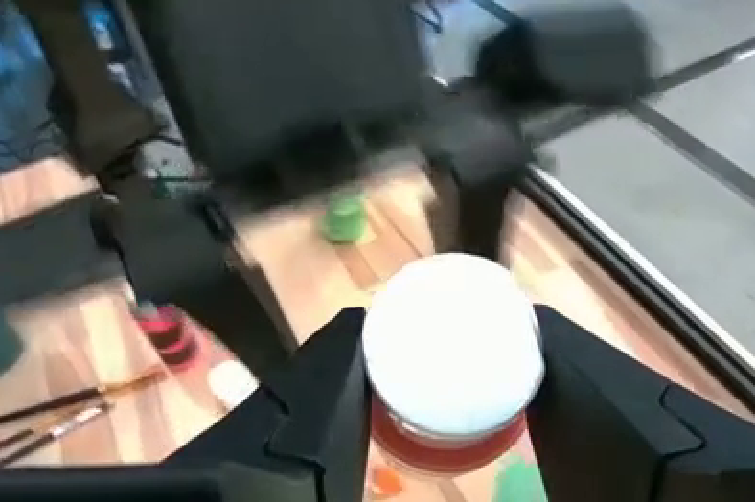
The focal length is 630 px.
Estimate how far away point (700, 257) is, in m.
1.68
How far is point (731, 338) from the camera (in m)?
0.52
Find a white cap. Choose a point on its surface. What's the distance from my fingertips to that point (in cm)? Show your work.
Where the fingertips would meet: at (460, 342), depth ~ 10.9 cm
White cap: at (451, 324), depth ~ 9.1 cm
Forward = object depth - fingertip depth = 9.1 - 10.9 = -1.8 cm
Right of the fingertips ~ -0.3 cm
Down from the fingertips ~ -0.6 cm
Distance = sqrt(forward**2 + right**2 + down**2) = sqrt((-1.8)**2 + (-0.3)**2 + (-0.6)**2) = 1.9 cm
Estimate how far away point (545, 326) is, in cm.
9.7
